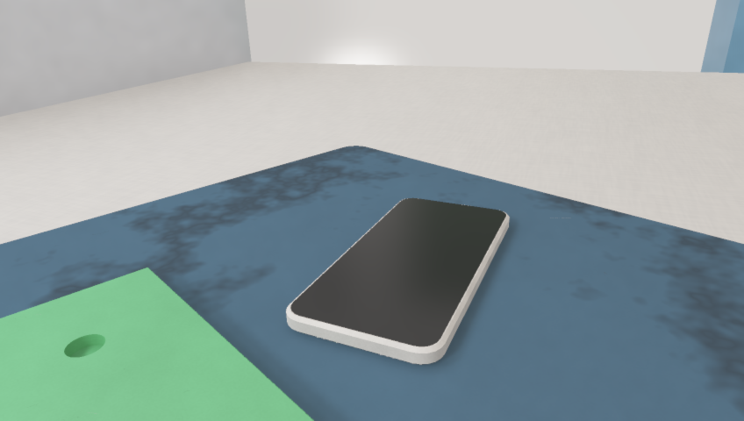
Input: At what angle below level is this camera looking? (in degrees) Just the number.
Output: 23
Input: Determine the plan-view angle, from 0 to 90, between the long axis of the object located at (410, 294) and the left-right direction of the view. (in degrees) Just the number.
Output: 65
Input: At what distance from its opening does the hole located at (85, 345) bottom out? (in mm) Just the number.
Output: 5
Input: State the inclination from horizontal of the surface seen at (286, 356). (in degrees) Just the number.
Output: 0
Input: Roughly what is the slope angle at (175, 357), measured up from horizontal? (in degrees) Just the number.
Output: 0
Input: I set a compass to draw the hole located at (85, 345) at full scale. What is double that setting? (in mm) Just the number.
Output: 14
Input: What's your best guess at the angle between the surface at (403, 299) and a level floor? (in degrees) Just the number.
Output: 0
